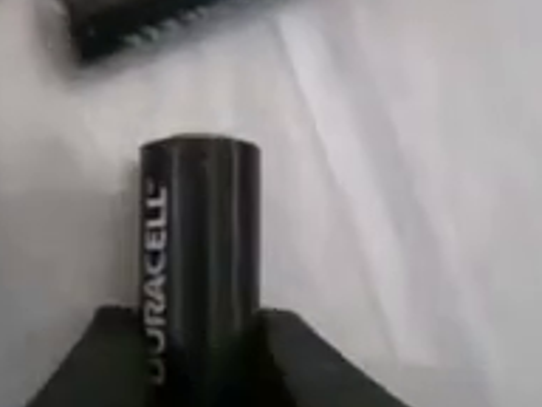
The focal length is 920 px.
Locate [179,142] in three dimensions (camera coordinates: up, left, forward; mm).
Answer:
(6, 10, 92)

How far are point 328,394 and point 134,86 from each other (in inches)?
1.67

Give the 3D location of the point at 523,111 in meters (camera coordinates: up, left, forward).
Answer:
(0.011, -0.029, 0.116)

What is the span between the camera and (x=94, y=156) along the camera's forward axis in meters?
0.10

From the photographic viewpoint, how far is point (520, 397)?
0.11 m

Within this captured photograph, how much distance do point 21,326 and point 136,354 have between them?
1.5cm

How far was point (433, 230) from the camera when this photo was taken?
0.11 meters

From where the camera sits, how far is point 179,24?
102 mm

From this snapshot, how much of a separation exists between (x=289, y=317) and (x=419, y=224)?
0.070 feet

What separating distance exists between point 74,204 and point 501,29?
56mm

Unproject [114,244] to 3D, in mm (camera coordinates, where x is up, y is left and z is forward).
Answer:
(-5, 18, 101)

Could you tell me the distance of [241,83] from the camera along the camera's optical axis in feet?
0.35

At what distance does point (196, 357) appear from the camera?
9.0 centimetres

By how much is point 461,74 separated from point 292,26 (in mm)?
21

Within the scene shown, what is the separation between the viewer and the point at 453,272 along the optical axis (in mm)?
113

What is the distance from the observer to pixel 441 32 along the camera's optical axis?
0.11 meters

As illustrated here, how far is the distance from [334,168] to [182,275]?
0.03 meters

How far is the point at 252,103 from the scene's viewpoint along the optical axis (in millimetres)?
108
